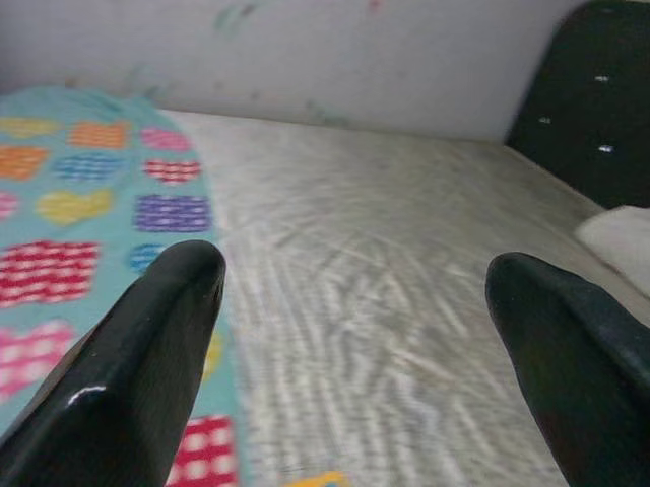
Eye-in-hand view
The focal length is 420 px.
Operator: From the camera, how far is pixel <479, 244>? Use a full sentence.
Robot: Pixel <479, 244> appears at a camera distance of 37.0 inches.
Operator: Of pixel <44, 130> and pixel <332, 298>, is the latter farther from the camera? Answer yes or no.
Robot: no
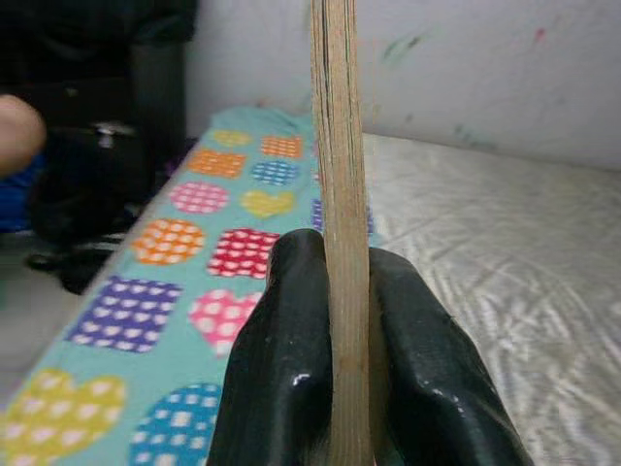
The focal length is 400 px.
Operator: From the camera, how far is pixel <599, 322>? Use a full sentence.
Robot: Pixel <599, 322> appears at a camera distance of 27.4 inches.
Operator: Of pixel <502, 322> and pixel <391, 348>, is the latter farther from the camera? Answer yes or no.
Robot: no
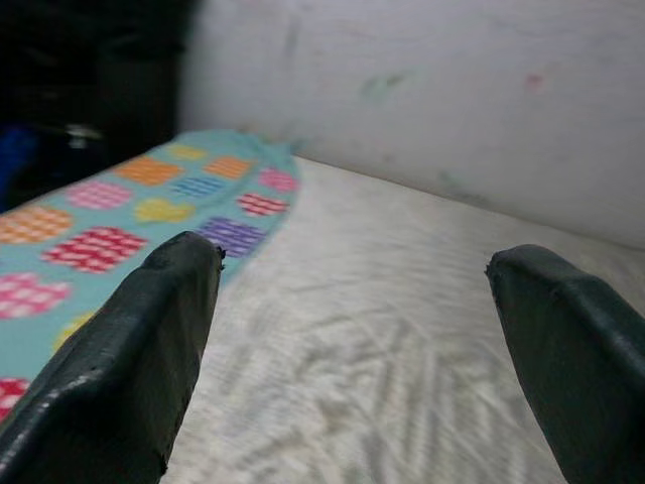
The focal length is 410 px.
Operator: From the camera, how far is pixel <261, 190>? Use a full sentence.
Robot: Pixel <261, 190> appears at a camera distance of 42.8 inches.
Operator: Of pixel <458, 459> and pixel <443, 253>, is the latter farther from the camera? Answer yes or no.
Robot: yes
